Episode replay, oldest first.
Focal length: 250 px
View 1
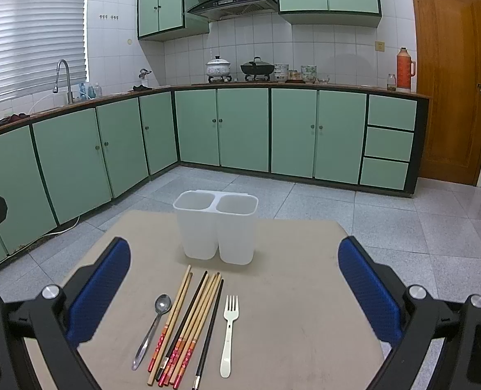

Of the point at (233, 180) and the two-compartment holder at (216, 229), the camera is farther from the point at (233, 180).
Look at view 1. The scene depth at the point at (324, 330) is 332 millimeters.
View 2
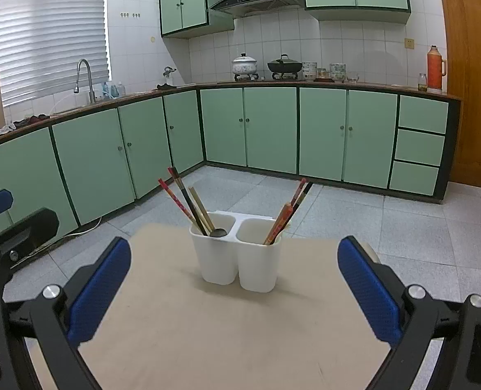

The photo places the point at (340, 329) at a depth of 341 millimeters.
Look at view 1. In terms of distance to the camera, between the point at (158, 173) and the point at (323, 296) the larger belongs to the point at (158, 173).
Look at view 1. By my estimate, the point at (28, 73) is 1230 millimeters from the camera.
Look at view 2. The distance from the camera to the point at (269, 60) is 2161 millimeters.
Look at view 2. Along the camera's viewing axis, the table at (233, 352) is 327 millimeters out.
